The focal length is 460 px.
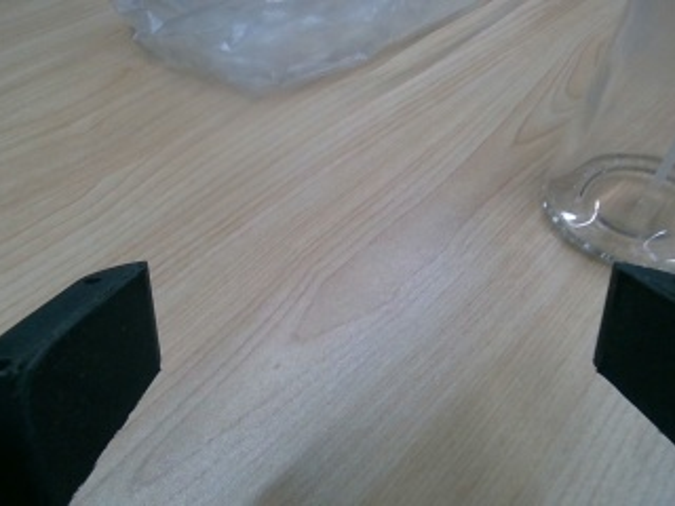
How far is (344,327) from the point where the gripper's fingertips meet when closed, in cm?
3.8

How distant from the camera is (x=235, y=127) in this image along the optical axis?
0.754 feet

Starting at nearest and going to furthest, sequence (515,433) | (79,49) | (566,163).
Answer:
(515,433) → (566,163) → (79,49)

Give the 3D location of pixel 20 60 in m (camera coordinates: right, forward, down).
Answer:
(-0.217, 0.306, -0.132)

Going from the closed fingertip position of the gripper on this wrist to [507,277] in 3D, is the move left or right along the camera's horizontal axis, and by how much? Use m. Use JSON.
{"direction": "right", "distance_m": 0.049}

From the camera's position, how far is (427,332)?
5.65 inches

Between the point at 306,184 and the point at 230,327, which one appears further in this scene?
the point at 306,184

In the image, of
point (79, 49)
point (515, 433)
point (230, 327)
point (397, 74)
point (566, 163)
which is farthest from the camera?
point (79, 49)

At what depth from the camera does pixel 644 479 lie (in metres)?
0.112

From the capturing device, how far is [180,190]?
20.1cm

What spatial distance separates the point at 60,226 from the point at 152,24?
0.445 feet

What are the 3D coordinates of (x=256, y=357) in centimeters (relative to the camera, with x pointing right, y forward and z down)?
(-2.6, 14.3, 3.3)

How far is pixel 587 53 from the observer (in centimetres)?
24.6

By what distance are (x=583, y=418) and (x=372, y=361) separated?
5.8cm

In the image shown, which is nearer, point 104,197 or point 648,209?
point 648,209

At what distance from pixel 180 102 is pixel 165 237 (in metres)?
0.105

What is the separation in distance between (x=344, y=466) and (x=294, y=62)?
194mm

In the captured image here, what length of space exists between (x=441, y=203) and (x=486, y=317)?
54 mm

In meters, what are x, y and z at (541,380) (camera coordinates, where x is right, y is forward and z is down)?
(0.057, 0.130, 0.036)

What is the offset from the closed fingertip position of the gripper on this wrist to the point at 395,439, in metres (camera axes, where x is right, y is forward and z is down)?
(0.008, 0.009, 0.042)

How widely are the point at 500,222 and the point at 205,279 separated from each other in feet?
0.364

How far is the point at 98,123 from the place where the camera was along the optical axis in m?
0.244

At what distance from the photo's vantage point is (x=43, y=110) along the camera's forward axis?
0.849ft

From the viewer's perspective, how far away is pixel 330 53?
23.6cm

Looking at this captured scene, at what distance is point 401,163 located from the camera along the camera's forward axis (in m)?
0.199

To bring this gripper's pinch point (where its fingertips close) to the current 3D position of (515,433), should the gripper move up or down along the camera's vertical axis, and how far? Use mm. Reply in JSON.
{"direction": "down", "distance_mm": 40}
